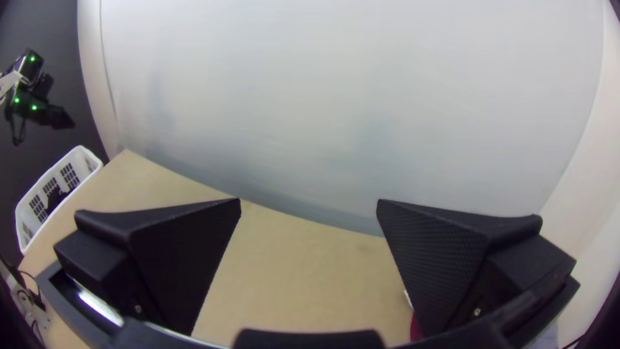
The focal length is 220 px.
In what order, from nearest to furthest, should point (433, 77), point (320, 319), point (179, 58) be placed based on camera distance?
point (320, 319) → point (433, 77) → point (179, 58)

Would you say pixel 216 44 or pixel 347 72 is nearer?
pixel 347 72

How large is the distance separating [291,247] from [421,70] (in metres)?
0.45

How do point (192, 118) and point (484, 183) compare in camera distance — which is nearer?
point (484, 183)

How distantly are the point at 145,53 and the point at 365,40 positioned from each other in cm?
70.5

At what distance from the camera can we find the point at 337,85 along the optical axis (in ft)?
1.48

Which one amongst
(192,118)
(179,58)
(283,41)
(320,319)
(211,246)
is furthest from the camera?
(192,118)

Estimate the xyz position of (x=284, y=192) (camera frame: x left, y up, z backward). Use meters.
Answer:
(0.079, -0.134, -0.662)

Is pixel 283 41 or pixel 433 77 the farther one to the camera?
pixel 283 41

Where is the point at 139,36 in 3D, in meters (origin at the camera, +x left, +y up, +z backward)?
(0.601, 0.391, -0.527)

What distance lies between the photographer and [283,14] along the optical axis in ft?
1.31

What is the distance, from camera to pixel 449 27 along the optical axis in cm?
31.5

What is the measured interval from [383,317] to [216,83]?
66.2 cm

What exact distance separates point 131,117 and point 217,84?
2.012ft

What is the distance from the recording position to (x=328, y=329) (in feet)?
0.96

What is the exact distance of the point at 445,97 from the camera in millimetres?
389

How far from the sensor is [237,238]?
44.2 centimetres

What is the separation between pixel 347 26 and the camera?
38.1 cm

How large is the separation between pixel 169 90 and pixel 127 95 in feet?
1.14

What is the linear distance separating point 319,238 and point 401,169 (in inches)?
9.98

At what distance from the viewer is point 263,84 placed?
19.78 inches

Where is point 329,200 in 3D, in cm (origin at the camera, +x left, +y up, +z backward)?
(-5.3, -14.9, -62.3)

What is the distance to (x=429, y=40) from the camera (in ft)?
1.13
